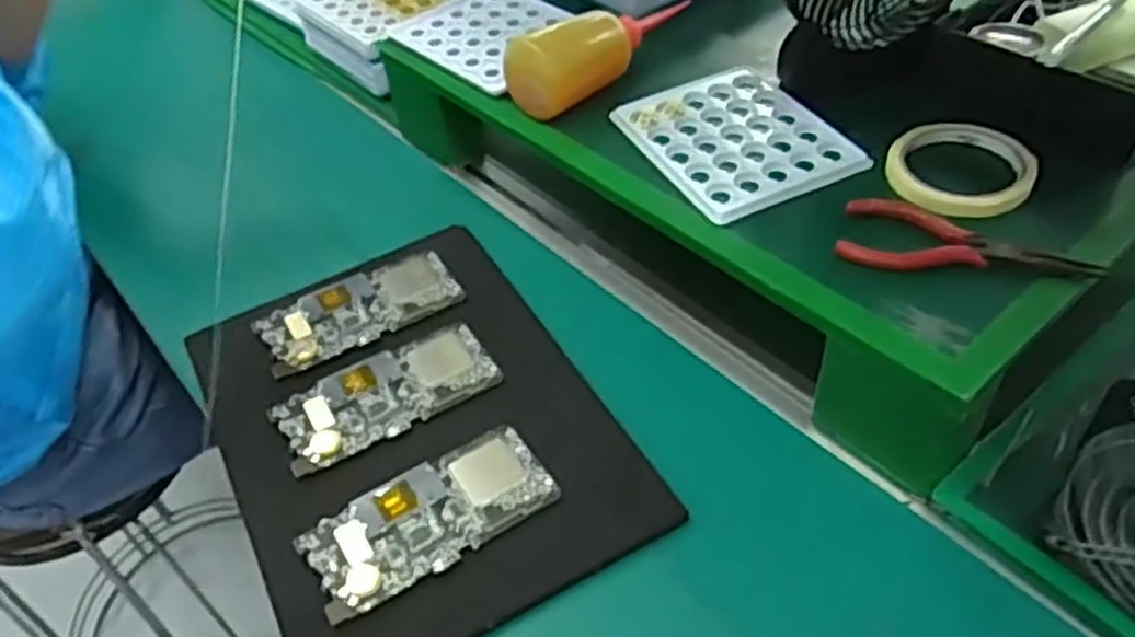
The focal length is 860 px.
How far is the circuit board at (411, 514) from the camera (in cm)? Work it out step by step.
Opposite edges: (320, 577), (540, 462)
True size: about 15.8 cm
Size in pixels = sqrt((540 - 320)^2 + (577 - 462)^2) = 248 px
Depth = focal length * true size / size in pixels = 860 * 15.8 / 248 = 54.8 cm
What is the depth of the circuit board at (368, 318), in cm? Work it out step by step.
Opposite edges: (267, 347), (451, 272)
True size: about 15.8 cm
Size in pixels = sqrt((451 - 267)^2 + (347 - 272)^2) = 199 px
Depth = focal length * true size / size in pixels = 860 * 15.8 / 199 = 68.3 cm
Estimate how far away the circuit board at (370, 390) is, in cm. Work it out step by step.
Opposite edges: (286, 441), (487, 351)
True size: about 15.9 cm
Size in pixels = sqrt((487 - 286)^2 + (441 - 351)^2) = 220 px
Depth = focal length * true size / size in pixels = 860 * 15.9 / 220 = 62.2 cm
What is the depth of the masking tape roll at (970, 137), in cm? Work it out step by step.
Opposite edges: (885, 157), (1036, 183)
True size: about 10.6 cm
Size in pixels = sqrt((1036 - 885)^2 + (183 - 157)^2) = 153 px
Depth = focal length * true size / size in pixels = 860 * 10.6 / 153 = 59.6 cm
